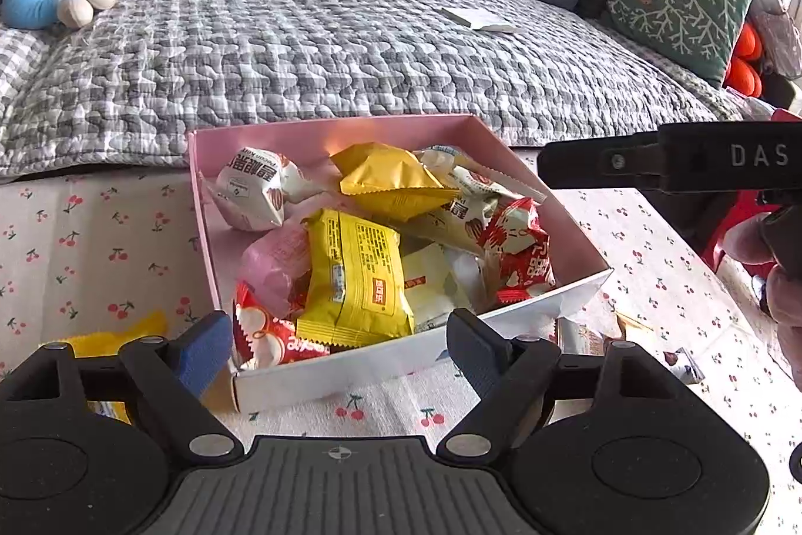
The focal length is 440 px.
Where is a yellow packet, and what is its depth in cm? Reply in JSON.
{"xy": [385, 178], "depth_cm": 26.7}
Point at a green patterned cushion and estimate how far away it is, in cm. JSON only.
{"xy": [678, 3], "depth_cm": 76.7}
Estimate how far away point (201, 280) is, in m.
0.272
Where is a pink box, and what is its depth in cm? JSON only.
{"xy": [388, 364], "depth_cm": 21.4}
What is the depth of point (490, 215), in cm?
27.5
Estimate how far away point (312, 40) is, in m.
0.417
